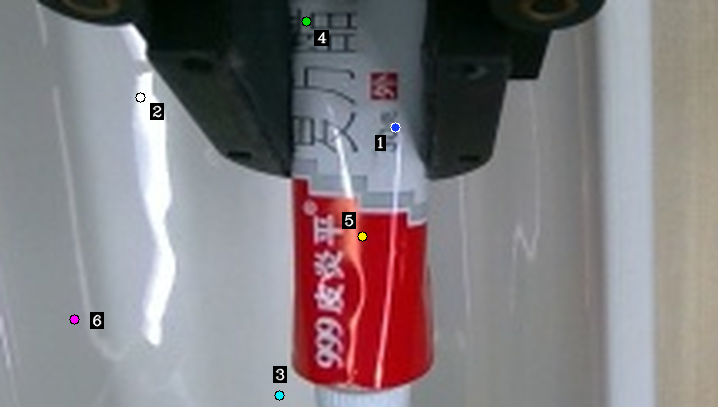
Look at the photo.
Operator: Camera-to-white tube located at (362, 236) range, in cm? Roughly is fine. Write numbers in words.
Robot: nine centimetres
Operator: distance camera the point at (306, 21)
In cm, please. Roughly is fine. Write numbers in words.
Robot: nine centimetres
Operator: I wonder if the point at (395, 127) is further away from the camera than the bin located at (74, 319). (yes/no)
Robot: no
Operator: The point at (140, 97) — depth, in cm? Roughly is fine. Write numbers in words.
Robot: twenty-three centimetres
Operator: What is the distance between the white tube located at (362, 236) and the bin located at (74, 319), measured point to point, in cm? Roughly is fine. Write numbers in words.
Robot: eighteen centimetres
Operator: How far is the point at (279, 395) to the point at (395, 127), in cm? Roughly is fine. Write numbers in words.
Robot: seventeen centimetres
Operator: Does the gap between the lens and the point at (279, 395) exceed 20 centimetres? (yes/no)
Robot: yes
